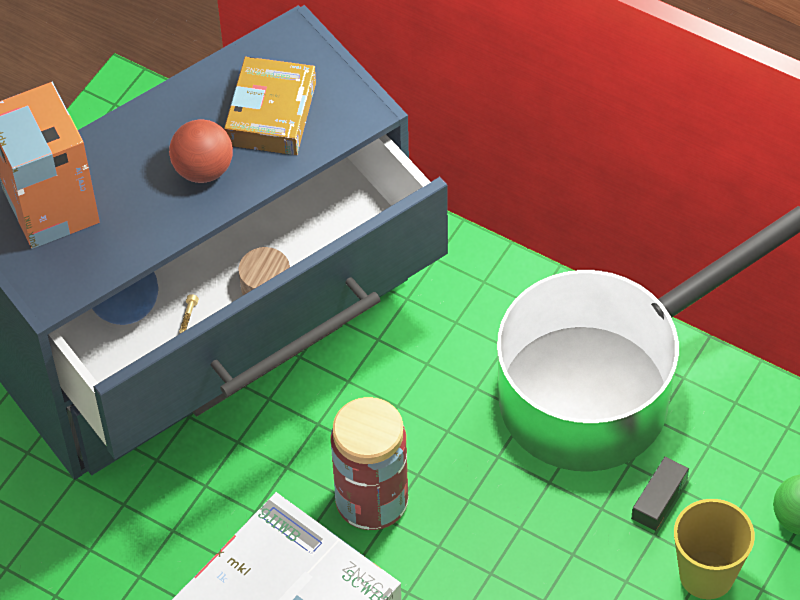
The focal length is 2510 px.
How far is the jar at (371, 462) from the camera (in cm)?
227.3
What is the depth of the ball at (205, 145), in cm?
222.7
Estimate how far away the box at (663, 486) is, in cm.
243.9
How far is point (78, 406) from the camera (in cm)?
227.1
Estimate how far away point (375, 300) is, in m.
2.268
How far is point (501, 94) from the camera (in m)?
2.718
